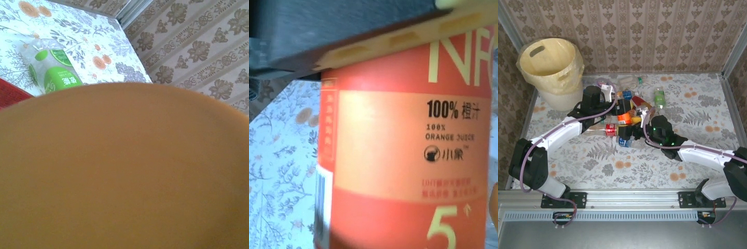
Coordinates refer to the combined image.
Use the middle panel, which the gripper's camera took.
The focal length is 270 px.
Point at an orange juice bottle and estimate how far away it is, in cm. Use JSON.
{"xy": [403, 156], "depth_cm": 6.8}
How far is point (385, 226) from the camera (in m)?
0.069
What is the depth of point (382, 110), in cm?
6.9
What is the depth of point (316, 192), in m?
0.088
